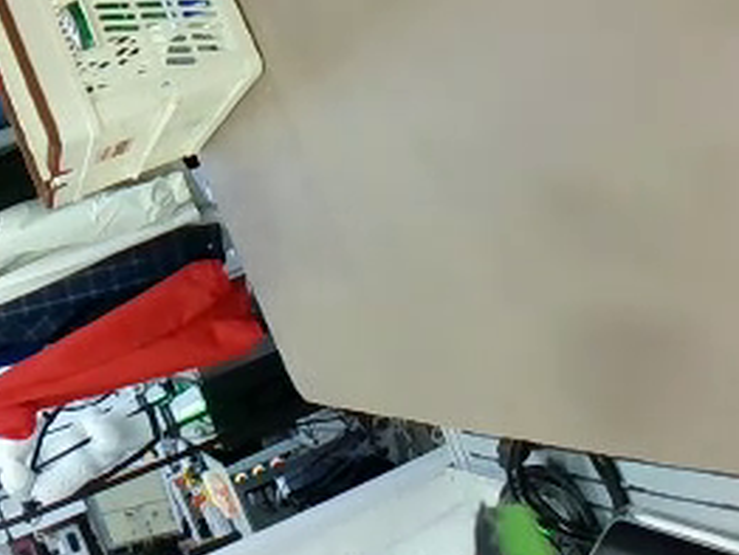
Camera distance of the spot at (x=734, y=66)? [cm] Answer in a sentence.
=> The camera sees the spot at (x=734, y=66) at a depth of 38.5 centimetres.
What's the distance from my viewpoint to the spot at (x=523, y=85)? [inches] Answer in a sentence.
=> Looking through the camera, the spot at (x=523, y=85) is about 21.1 inches away.
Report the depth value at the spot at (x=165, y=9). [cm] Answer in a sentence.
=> In this image, the depth of the spot at (x=165, y=9) is roughly 86.8 centimetres.
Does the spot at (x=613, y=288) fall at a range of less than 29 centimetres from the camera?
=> No.
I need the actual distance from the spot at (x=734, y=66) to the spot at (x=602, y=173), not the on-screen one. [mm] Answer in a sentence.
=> In the real scene, the spot at (x=734, y=66) and the spot at (x=602, y=173) are separated by 125 millimetres, point to point.
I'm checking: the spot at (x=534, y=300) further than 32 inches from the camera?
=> No.
